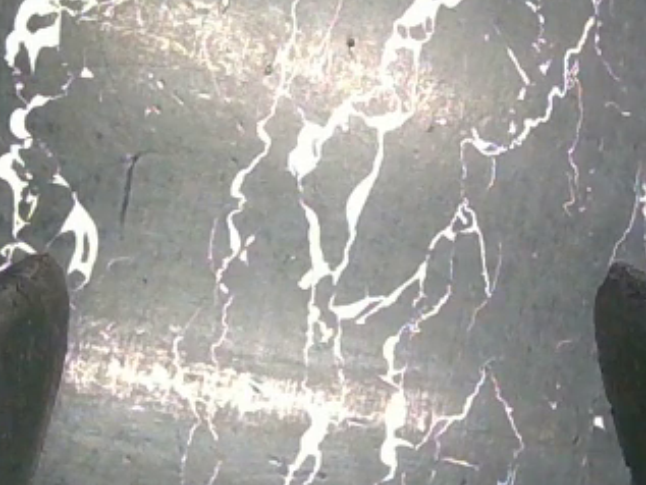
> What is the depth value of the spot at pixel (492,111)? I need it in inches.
14.0
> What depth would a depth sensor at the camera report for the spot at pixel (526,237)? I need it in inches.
14.5
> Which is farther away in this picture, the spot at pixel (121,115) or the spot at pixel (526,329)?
spot at pixel (526,329)
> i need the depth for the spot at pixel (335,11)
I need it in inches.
13.0
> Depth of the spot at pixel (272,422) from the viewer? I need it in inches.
13.5
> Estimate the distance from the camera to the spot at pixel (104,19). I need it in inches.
12.1
